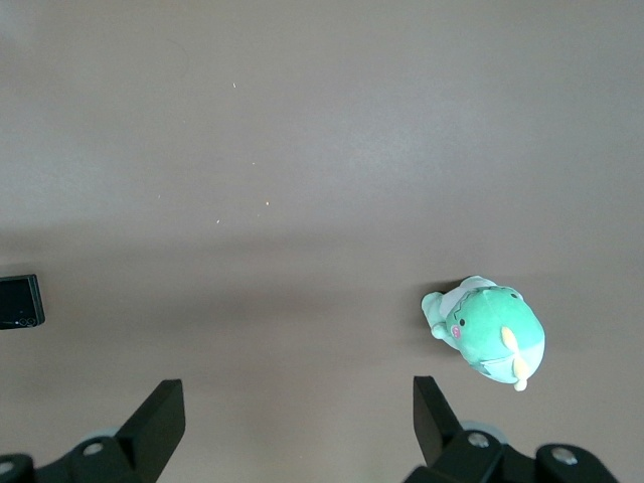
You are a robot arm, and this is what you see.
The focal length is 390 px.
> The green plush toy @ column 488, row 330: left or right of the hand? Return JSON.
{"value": "right"}
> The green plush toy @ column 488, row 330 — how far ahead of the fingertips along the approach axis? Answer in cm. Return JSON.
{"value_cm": 25.8}
